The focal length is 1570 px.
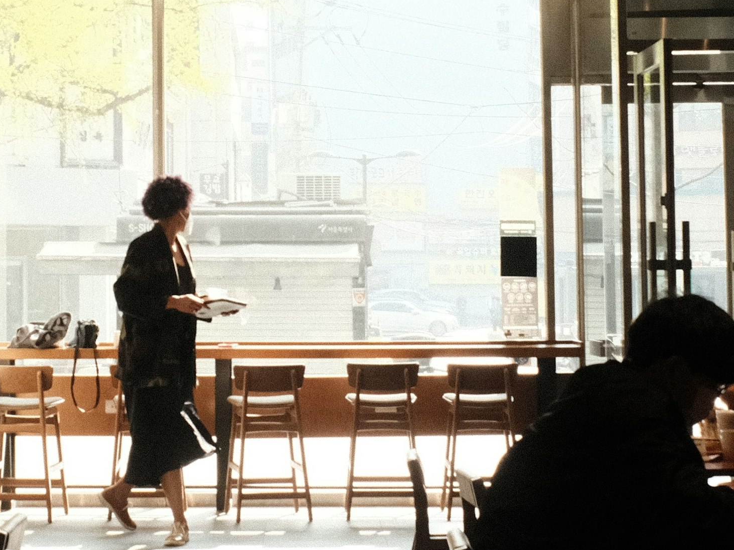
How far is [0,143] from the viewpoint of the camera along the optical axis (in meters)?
10.7

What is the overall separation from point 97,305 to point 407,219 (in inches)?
87.5

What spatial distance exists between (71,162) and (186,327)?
2910mm

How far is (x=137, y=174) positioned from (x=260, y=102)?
39.0 inches

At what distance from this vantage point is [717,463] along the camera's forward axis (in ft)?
17.6

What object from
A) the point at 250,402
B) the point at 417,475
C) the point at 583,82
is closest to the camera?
the point at 417,475

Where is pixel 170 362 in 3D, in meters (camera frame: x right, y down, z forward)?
(-1.03, 0.46, 8.20)

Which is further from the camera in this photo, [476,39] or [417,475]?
[476,39]

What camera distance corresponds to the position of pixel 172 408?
8.22 m

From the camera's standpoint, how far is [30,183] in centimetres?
1070

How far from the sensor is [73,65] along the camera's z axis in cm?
1070

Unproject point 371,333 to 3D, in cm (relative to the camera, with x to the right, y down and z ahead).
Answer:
(3, 40, 1087)

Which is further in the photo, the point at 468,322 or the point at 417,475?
the point at 468,322

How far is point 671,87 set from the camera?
9023 millimetres

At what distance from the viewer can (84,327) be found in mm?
9663

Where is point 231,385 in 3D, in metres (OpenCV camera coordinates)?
(-0.81, 0.65, 9.37)

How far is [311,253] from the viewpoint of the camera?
35.7ft

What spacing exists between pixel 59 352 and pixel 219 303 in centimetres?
181

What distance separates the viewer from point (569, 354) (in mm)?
9872

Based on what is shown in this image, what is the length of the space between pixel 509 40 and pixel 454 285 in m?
1.75

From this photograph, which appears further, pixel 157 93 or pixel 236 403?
pixel 157 93

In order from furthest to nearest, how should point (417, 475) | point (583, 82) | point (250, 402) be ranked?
1. point (583, 82)
2. point (250, 402)
3. point (417, 475)

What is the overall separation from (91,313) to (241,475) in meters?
2.37
